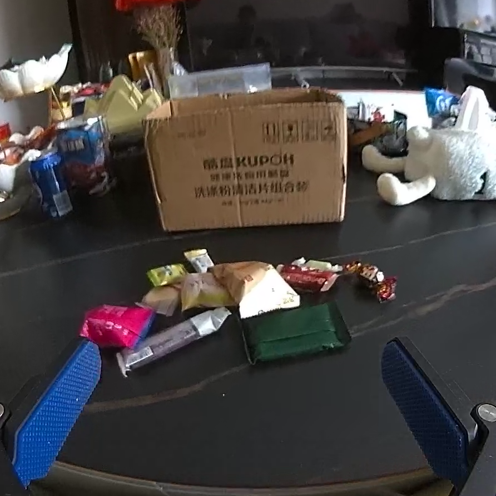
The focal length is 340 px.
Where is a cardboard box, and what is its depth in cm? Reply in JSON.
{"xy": [247, 165], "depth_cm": 38.1}
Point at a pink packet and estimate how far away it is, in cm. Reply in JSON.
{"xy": [115, 325], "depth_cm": 27.4}
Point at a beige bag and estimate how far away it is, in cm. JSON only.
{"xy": [247, 279], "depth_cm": 29.3}
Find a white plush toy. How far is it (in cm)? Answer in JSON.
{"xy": [459, 168], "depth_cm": 41.7}
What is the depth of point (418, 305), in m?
0.294
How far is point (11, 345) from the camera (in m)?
0.290
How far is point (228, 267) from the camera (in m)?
0.316
